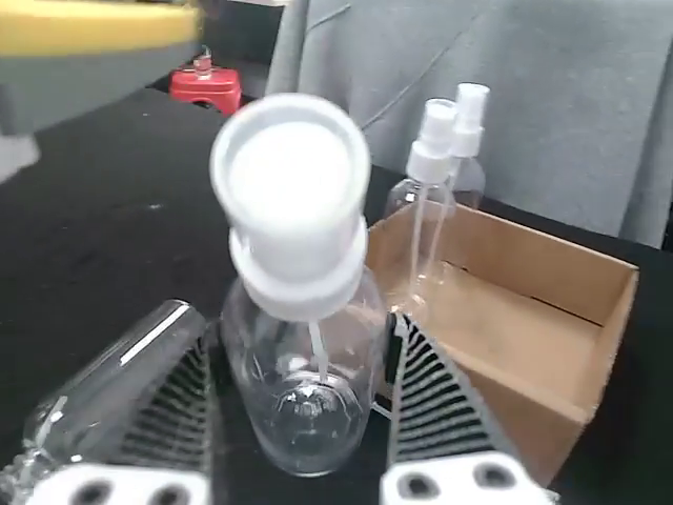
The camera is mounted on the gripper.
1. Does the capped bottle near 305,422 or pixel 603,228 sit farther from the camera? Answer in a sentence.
Seen from the camera, of the capped bottle near 305,422 and pixel 603,228 the further one is pixel 603,228.
